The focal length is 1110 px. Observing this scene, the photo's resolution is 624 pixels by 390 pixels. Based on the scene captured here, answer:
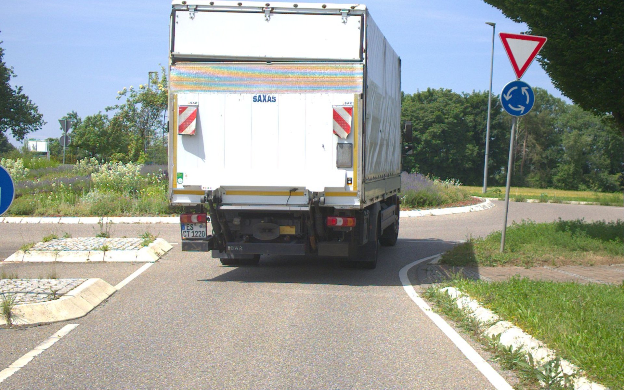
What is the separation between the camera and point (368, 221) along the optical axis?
49.4ft

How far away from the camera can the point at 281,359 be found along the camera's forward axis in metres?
8.72

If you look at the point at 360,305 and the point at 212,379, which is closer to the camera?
the point at 212,379

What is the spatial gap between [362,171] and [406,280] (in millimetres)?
2406

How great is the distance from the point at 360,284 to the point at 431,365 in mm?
6018

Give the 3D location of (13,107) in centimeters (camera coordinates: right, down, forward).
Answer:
(-2086, -587, 7825)

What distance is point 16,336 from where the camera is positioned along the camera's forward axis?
1017 cm

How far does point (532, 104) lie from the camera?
18.5m

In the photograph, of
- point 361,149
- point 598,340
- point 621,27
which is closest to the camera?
point 598,340

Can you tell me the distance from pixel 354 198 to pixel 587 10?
8.05 m

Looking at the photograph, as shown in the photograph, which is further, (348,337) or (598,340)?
(348,337)

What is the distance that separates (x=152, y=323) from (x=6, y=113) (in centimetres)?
7144

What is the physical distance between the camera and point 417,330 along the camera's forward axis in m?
10.5

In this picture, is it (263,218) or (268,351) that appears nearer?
(268,351)

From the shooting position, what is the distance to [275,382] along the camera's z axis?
311 inches

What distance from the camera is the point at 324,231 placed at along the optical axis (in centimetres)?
1417

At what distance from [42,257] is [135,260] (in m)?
1.45

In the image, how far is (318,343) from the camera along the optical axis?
962 cm

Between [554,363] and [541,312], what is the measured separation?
219cm

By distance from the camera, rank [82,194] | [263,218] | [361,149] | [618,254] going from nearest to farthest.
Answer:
[361,149], [263,218], [618,254], [82,194]

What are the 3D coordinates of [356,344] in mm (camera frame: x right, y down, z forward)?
(402, 1318, 9587)

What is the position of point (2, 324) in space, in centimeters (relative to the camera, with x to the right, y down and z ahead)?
(-288, 124, 1043)

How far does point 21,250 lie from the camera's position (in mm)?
19651
